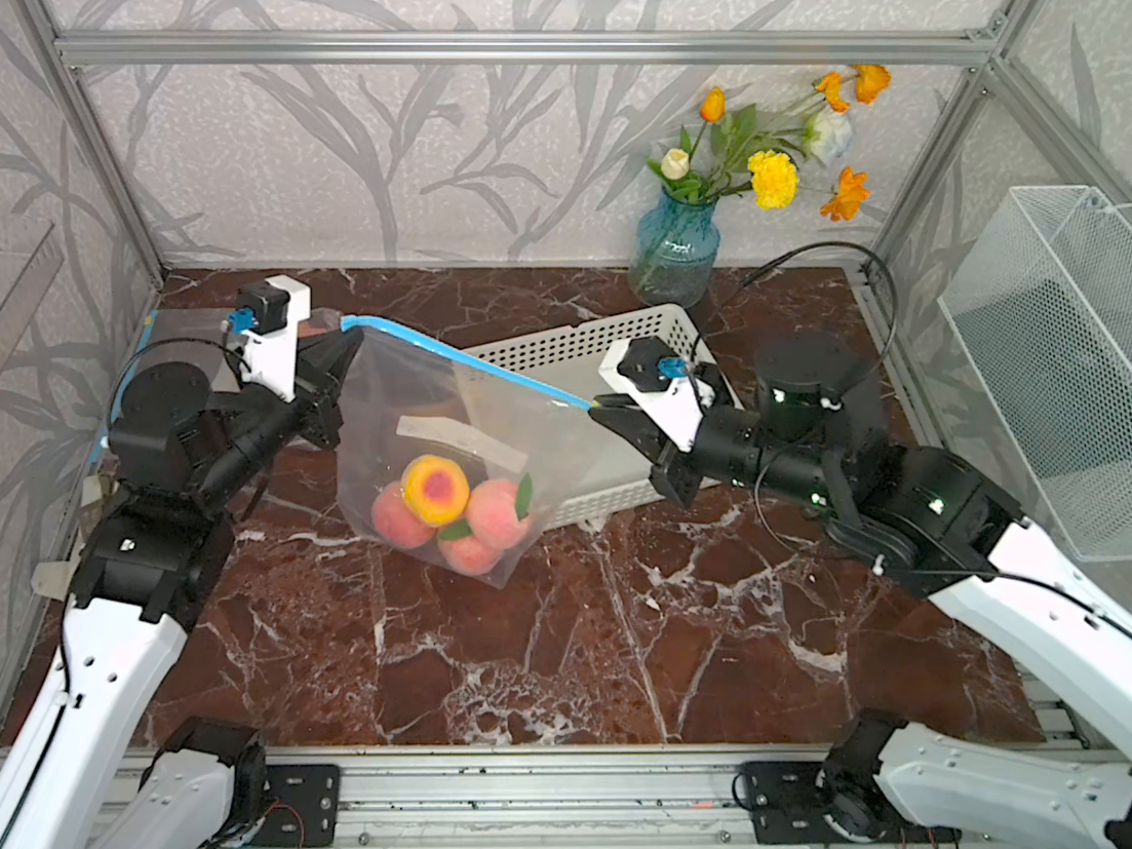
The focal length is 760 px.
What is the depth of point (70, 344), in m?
1.03
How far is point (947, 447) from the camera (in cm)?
107.5
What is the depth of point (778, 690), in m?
0.83
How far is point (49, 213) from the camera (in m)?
1.00
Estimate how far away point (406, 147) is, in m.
1.11
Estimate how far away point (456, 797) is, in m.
0.77
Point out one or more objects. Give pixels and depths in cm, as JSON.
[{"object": "orange yellow artificial flowers", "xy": [758, 156], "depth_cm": 95.0}, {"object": "blue glass vase", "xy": [678, 243], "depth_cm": 110.9}]
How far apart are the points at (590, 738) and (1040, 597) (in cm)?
50.4
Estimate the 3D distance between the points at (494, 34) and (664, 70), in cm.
23.6
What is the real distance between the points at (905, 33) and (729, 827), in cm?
94.5
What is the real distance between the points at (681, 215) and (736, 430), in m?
0.62
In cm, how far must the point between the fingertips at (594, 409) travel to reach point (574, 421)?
2.1
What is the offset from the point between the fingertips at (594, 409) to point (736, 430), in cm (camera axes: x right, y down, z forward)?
8.7, 0.5, -10.2
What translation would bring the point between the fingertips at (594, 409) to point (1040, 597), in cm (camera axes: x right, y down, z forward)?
21.8, 8.4, -22.3
